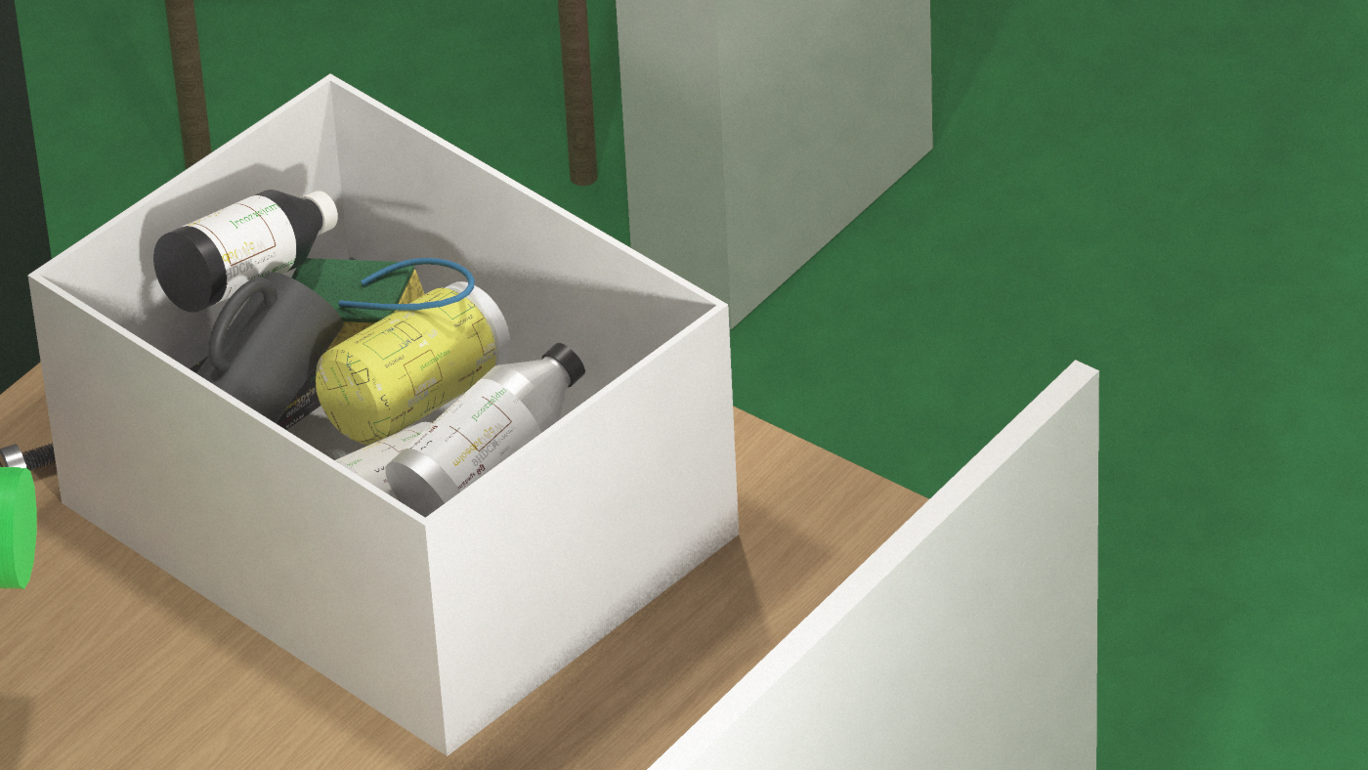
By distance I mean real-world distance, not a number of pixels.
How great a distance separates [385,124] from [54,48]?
6.020 feet

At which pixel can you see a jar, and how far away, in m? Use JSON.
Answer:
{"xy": [410, 363], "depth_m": 4.271}

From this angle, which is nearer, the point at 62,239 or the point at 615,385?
the point at 615,385

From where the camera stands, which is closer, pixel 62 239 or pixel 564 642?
pixel 564 642

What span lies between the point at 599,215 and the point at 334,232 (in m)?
1.45

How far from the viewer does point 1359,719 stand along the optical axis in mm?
5379

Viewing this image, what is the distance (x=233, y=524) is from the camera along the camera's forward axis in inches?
167.45

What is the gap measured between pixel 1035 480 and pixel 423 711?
1.494 feet

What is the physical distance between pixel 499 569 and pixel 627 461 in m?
0.13

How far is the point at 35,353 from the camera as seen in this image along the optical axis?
5.00 metres

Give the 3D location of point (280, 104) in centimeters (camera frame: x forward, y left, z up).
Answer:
(610.0, 40.8, 28.4)

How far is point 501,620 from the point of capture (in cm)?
418.4

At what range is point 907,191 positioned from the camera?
5.96m

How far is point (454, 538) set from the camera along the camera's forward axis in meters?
4.10

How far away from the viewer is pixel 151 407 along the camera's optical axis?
424.8 centimetres

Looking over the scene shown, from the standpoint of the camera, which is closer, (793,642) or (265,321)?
(793,642)

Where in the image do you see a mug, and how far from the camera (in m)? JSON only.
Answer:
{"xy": [269, 342], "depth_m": 4.285}

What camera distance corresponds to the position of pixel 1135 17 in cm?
614.9

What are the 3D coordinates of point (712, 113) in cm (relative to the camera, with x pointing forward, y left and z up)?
(563.6, -2.7, 25.4)
